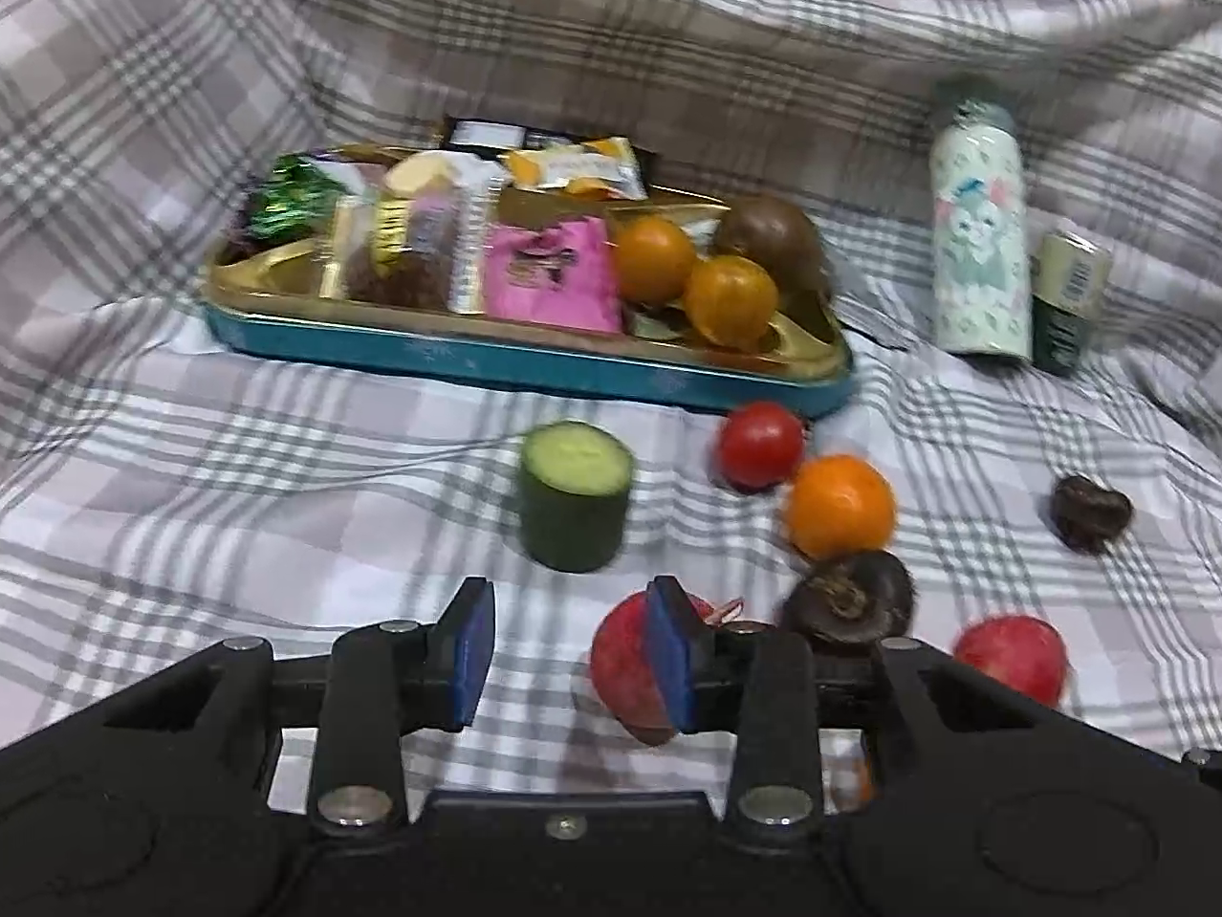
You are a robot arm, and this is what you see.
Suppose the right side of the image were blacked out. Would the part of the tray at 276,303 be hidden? no
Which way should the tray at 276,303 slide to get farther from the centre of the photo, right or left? left
